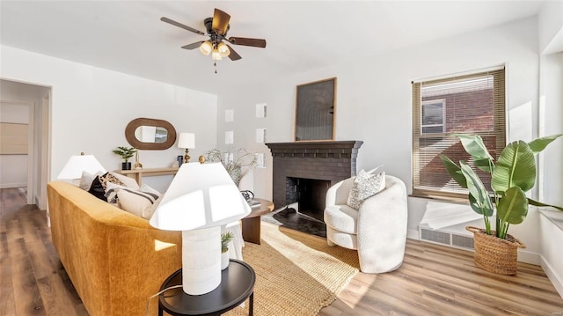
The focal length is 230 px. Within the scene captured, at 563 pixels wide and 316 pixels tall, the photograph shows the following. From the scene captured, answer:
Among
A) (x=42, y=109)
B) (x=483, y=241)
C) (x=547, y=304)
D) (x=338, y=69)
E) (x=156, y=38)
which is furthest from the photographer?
(x=42, y=109)

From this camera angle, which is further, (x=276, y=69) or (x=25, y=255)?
(x=276, y=69)

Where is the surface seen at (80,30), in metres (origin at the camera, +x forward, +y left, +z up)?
(2.62, 2.27, 1.44)

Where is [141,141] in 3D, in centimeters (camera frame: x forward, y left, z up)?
(437, 265, 32)

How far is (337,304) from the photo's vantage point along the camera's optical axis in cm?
169

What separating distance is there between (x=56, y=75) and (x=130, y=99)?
99 cm

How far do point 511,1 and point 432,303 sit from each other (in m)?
2.69

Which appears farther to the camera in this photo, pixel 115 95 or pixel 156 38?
pixel 115 95

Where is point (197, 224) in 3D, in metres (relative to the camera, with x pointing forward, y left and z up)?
(0.90, 0.32, -0.26)

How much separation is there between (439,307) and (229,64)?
3.80m

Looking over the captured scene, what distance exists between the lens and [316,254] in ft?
8.16

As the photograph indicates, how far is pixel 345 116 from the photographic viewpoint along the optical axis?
348 centimetres

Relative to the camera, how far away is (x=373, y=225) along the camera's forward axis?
2.15 meters

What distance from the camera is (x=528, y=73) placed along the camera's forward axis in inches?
92.2

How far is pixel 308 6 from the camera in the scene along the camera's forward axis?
2.17 meters

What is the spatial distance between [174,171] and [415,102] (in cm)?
428

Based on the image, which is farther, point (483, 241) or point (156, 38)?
point (156, 38)

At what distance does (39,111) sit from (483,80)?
7.50 m

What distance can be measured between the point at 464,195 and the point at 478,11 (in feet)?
6.31

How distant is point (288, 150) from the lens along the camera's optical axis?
3.90 meters

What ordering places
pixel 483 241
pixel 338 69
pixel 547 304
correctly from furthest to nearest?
pixel 338 69 → pixel 483 241 → pixel 547 304

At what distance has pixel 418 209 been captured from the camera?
2.89m

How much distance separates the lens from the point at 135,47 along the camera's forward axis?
3051 mm
